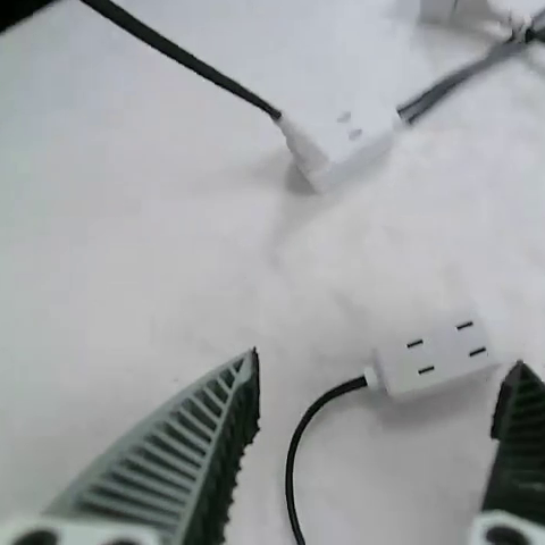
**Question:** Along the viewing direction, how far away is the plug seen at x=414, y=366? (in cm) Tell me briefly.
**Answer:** About 22.9 centimetres from the camera.

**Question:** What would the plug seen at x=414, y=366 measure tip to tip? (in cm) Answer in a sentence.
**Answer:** It's 5.5 centimetres long.

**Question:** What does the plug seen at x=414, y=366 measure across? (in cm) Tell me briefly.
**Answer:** Maybe 2.4 centimetres.

